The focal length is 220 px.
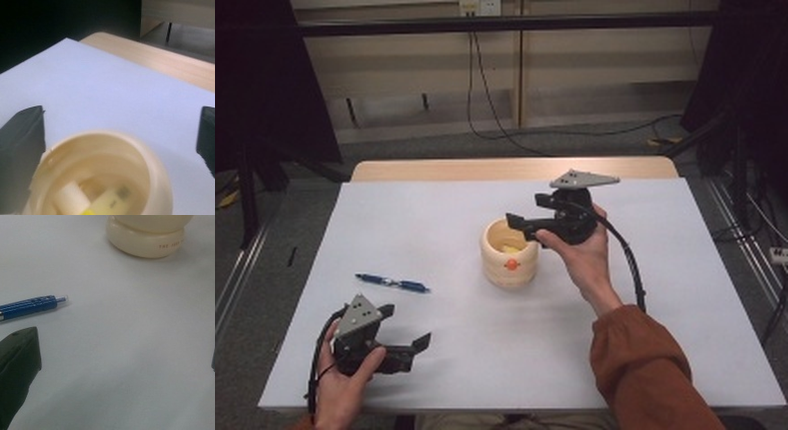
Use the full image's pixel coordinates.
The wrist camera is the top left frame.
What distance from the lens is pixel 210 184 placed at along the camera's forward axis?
0.226 metres

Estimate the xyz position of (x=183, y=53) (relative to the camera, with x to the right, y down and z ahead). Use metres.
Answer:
(0.565, -0.407, 1.660)

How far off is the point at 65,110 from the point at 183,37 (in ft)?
5.688

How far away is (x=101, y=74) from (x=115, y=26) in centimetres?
82.7

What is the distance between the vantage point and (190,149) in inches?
10.23

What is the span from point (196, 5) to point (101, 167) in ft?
4.649

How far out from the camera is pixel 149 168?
140 millimetres

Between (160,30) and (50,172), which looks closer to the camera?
(50,172)

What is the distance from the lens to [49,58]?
0.477 metres

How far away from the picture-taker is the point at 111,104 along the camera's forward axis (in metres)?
0.337

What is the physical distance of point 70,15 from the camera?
91.0 cm

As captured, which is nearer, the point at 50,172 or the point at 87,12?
the point at 50,172

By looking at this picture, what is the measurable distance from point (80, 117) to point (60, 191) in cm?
15.7

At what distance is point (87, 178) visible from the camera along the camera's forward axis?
190 mm

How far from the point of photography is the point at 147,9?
61.34 inches

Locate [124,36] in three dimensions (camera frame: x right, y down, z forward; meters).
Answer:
(0.093, -0.399, 1.229)

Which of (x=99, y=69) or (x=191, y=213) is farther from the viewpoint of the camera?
(x=99, y=69)
